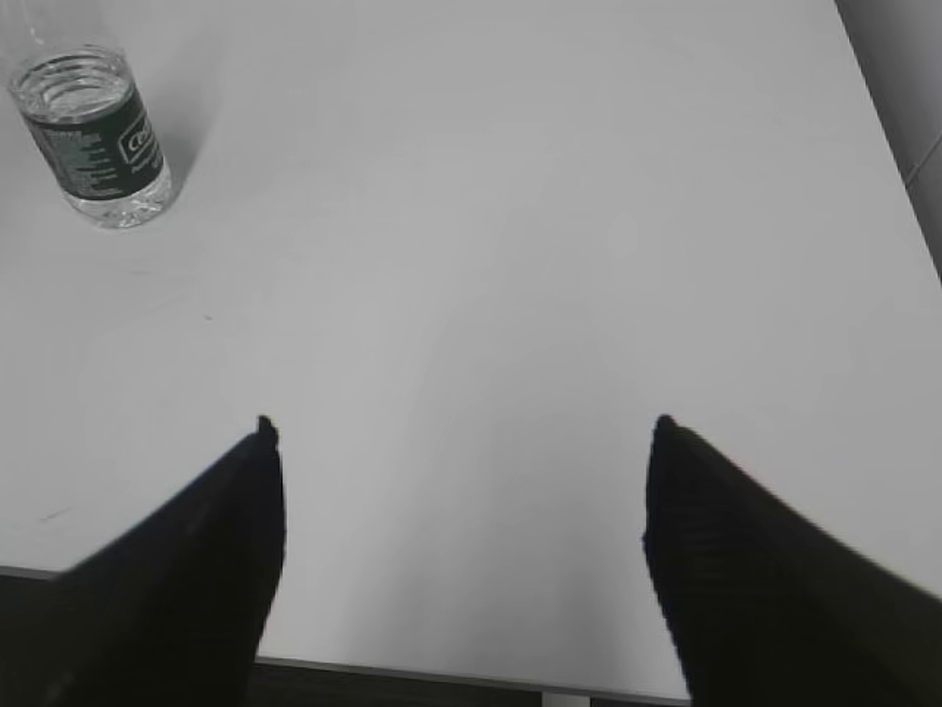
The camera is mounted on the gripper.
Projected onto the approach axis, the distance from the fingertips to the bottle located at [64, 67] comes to 27.5 centimetres.
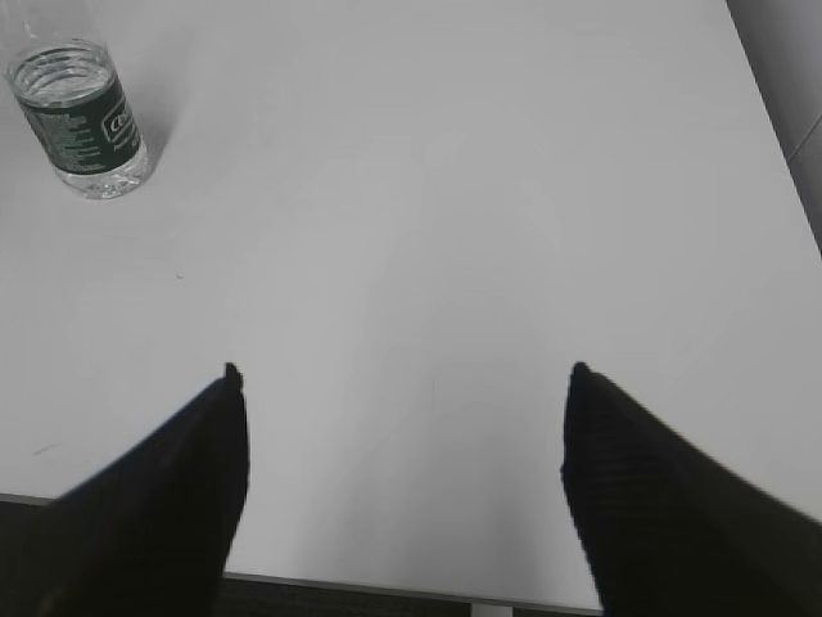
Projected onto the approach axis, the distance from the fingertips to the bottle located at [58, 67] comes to 27.6 centimetres.
